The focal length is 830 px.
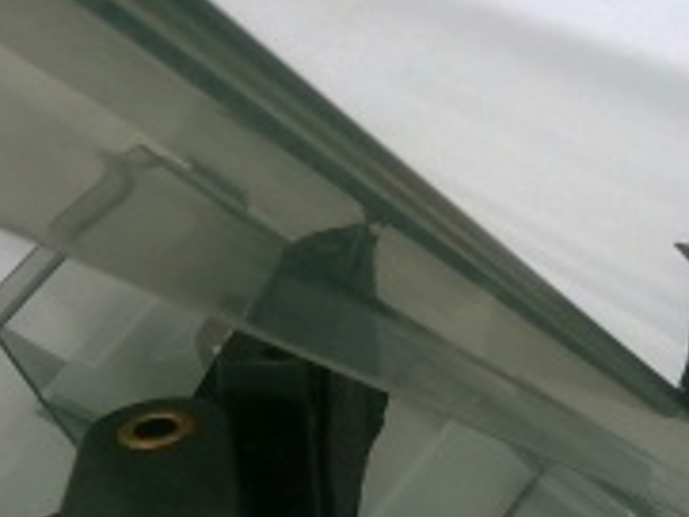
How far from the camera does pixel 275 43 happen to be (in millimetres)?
329

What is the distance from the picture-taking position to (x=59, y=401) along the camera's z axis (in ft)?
0.700

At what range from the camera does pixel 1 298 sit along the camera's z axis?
247 millimetres

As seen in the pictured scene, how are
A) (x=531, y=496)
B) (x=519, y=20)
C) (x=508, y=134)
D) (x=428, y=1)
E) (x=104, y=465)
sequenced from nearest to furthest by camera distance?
(x=104, y=465), (x=531, y=496), (x=508, y=134), (x=519, y=20), (x=428, y=1)

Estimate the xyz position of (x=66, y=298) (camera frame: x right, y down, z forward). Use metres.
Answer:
(-0.080, 0.012, 0.258)

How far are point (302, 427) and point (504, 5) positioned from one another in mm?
231

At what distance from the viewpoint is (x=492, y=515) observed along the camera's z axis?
179mm

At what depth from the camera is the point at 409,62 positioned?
28.3cm

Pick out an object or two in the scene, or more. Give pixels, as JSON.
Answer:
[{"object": "lid", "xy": [47, 96]}]

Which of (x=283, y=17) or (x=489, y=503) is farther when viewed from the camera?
(x=283, y=17)

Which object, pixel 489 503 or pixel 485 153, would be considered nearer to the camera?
pixel 489 503

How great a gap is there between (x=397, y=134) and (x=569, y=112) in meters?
0.057

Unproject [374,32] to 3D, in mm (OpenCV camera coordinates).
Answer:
(12, -81, 303)

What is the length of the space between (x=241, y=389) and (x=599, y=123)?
17.7 centimetres

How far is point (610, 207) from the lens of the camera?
210 mm

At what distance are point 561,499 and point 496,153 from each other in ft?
0.349

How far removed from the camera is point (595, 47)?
24.4 cm

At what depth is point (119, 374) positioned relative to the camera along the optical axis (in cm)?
22.1
